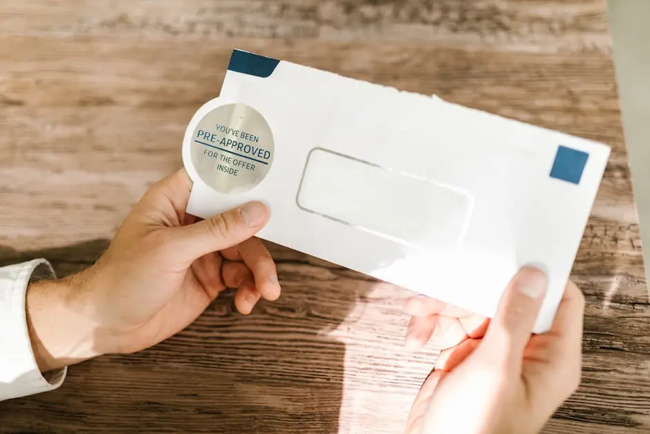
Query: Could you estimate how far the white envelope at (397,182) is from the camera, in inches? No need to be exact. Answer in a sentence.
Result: The camera sees the white envelope at (397,182) at a depth of 14 inches.
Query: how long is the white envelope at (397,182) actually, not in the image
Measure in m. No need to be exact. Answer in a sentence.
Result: Based on the photo, the length of the white envelope at (397,182) is estimated at 0.24 meters.
